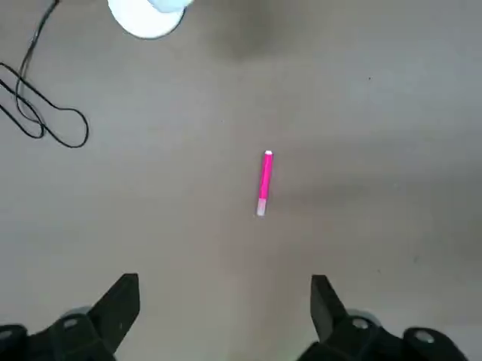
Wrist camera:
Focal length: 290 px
approach-axis distance from the gripper tips to the pink pen @ (x=263, y=183): 43.1 centimetres
the pink pen @ (x=263, y=183) side relative to gripper (left/right): right
